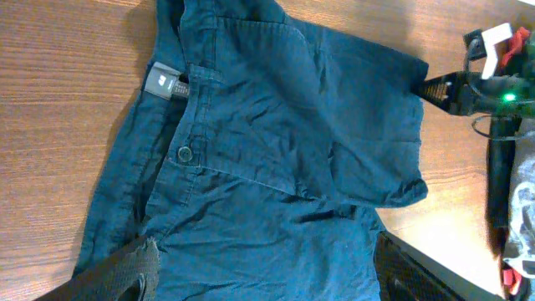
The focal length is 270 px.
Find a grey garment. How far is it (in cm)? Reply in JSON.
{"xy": [519, 253], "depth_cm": 63.6}
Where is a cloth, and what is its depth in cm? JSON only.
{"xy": [253, 170], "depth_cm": 35.4}
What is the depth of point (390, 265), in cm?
8.4
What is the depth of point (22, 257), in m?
0.260
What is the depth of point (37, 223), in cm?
26.4
